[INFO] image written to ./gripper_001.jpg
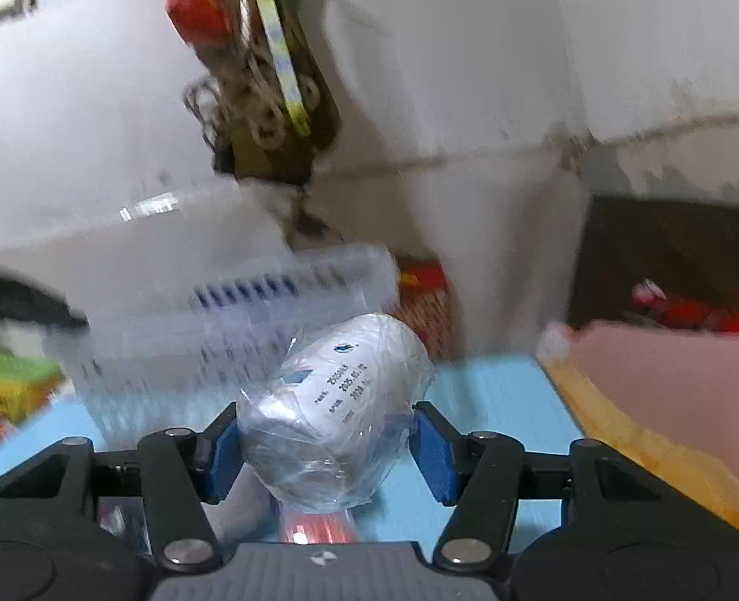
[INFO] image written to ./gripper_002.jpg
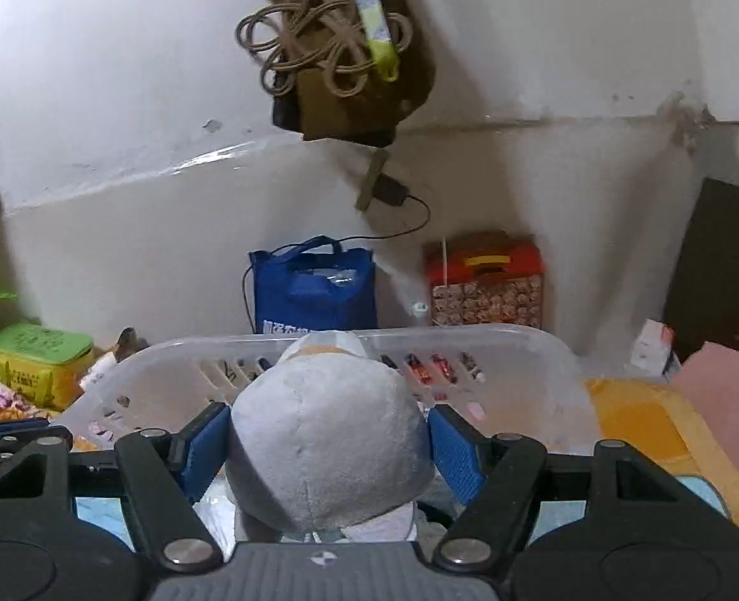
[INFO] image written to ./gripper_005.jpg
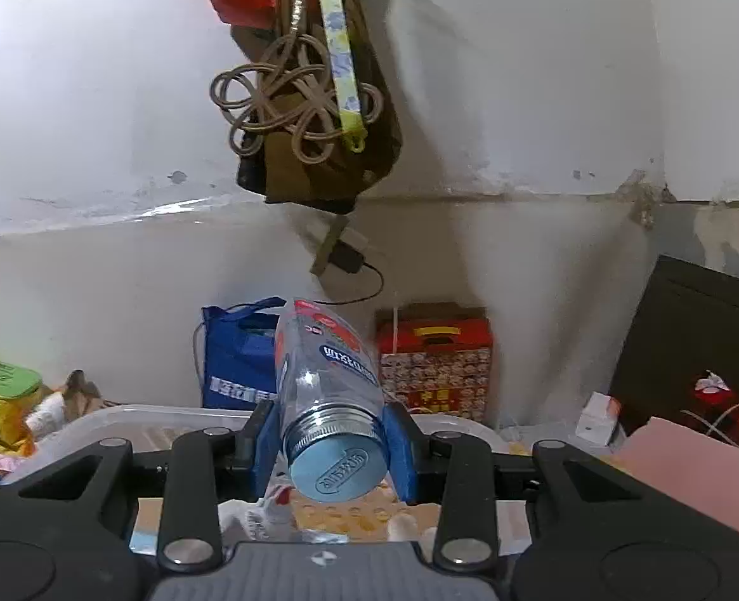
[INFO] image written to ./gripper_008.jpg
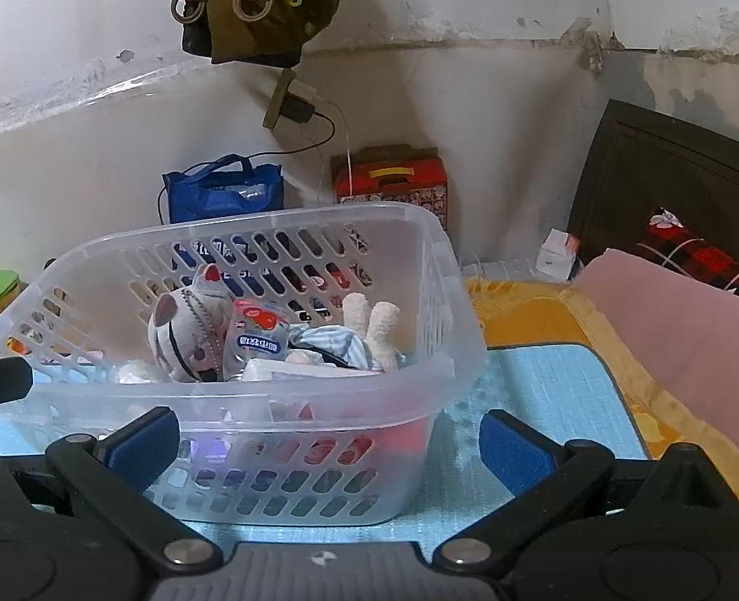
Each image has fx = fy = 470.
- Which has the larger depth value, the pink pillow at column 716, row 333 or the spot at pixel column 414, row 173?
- the spot at pixel column 414, row 173
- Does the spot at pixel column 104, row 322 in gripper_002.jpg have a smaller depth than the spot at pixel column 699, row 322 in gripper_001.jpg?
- nope
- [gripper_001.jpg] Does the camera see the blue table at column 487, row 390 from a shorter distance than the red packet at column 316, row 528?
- nope
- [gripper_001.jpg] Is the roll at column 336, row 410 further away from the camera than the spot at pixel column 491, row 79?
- nope
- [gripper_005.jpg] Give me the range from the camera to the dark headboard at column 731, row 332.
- around 78.4 cm
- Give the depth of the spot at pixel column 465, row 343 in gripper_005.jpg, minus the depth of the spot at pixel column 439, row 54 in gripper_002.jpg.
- 14.9 cm
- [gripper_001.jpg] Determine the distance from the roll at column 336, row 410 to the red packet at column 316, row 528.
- around 13.6 cm
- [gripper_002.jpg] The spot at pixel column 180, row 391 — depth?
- around 31.9 cm
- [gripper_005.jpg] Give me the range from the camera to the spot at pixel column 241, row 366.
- around 88.8 cm
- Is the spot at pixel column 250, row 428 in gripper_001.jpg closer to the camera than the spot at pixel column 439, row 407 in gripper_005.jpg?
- yep
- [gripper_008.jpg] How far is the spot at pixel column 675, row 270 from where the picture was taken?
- around 75.1 cm
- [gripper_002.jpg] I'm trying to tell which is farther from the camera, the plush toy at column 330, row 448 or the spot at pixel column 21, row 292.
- the spot at pixel column 21, row 292
